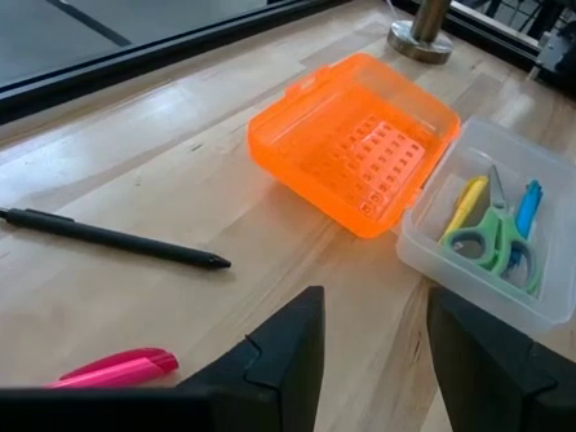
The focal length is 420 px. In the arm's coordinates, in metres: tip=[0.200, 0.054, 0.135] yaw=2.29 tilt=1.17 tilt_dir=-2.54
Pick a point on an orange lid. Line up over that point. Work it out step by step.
Orange lid: pixel (357, 131)
Going straight down, the gripper lands: below the image
Offset right in the image ≈ 0.033 m
Offset up in the image ≈ 0.302 m
Image right, in the arm's axes = (cos(yaw), sin(yaw)) = (cos(2.29), sin(2.29)) = (-0.659, 0.752)
Image up, in the arm's axes = (-sin(yaw), cos(yaw)) = (-0.752, -0.659)
Move = offset right × image right + offset up × image up = 0.033 × (-0.659, 0.752) + 0.302 × (-0.752, -0.659) = (-0.249, -0.174) m
Goal = tip + move = (0.200, 0.054) + (-0.249, -0.174) = (-0.049, -0.120) m
Distance to move = √((-0.249)² + (-0.174)²) = 0.304 m
Lined up already (within 0.02 m)? 0.304 ≥ 0.02, so no
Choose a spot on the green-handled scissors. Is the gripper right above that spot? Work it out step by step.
Green-handled scissors: pixel (497, 237)
Going straight down, the gripper lands: below the image
Offset right in the image ≈ 0.148 m
Offset up in the image ≈ 0.178 m
Image right, in the arm's axes = (cos(yaw), sin(yaw)) = (cos(2.29), sin(2.29)) = (-0.659, 0.752)
Image up, in the arm's axes = (-sin(yaw), cos(yaw)) = (-0.752, -0.659)
Move = offset right × image right + offset up × image up = 0.148 × (-0.659, 0.752) + 0.178 × (-0.752, -0.659) = (-0.231, -0.006) m
Goal = tip + move = (0.200, 0.054) + (-0.231, -0.006) = (-0.031, 0.048) m
Distance to move = √((-0.231)² + (-0.006)²) = 0.231 m
Lined up (within 0.02 m)? 0.231 ≥ 0.02, so no
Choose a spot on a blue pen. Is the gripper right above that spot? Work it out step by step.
Blue pen: pixel (526, 212)
Going straight down, the gripper lands: below the image
Offset right in the image ≈ 0.190 m
Offset up in the image ≈ 0.223 m
Image right, in the arm's axes = (cos(yaw), sin(yaw)) = (cos(2.29), sin(2.29)) = (-0.659, 0.752)
Image up, in the arm's axes = (-sin(yaw), cos(yaw)) = (-0.752, -0.659)
Move = offset right × image right + offset up × image up = 0.190 × (-0.659, 0.752) + 0.223 × (-0.752, -0.659) = (-0.293, -0.004) m
Goal = tip + move = (0.200, 0.054) + (-0.293, -0.004) = (-0.093, 0.050) m
Distance to move = √((-0.293)² + (-0.004)²) = 0.293 m
Lined up (within 0.02 m)? 0.293 ≥ 0.02, so no
